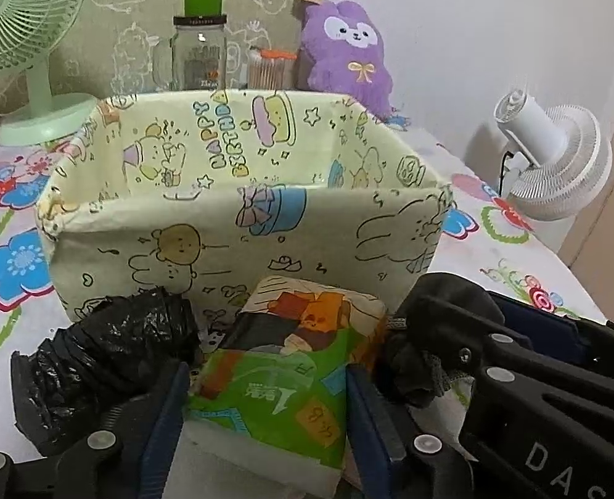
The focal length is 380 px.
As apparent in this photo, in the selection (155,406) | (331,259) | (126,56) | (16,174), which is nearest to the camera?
(155,406)

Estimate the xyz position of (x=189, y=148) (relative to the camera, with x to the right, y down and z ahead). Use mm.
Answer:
(-87, -78, 271)

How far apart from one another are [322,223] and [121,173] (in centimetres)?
17.8

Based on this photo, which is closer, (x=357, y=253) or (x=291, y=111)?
(x=357, y=253)

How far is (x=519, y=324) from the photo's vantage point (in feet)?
0.44

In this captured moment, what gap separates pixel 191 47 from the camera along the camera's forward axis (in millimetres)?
429

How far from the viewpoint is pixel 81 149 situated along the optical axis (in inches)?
7.08

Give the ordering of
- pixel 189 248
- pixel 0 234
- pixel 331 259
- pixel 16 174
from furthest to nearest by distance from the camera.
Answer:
pixel 16 174
pixel 0 234
pixel 331 259
pixel 189 248

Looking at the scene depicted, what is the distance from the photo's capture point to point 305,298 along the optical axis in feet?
0.46

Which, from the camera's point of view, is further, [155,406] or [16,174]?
[16,174]

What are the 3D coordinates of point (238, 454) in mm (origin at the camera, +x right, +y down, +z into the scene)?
(-19, 62, 101)

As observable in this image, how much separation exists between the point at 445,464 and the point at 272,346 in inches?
2.72

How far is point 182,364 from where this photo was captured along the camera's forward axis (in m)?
0.11

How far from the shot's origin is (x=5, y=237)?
0.811 ft

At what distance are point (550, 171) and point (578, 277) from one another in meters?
0.70

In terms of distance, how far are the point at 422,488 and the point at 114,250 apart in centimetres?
14.0

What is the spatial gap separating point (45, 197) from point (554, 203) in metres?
0.81

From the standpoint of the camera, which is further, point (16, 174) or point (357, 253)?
point (16, 174)

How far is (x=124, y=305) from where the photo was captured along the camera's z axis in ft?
0.51

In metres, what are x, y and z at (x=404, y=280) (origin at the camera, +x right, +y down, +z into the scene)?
(0.055, 0.017, 0.208)

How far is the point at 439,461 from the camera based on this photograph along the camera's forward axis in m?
0.07

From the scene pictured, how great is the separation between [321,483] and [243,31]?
644 millimetres

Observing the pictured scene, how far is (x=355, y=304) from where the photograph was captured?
0.14 metres
